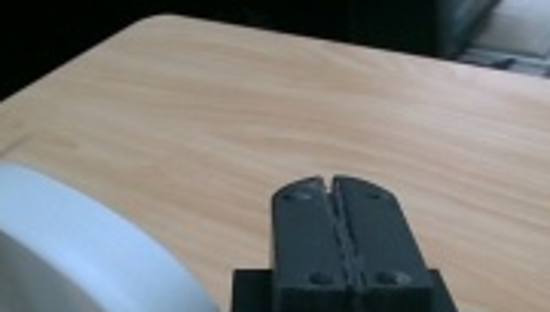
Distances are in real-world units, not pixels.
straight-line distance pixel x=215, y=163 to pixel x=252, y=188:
4 cm
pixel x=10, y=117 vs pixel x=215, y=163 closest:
pixel x=215, y=163
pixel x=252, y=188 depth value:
39 cm
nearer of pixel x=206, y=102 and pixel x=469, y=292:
pixel x=469, y=292
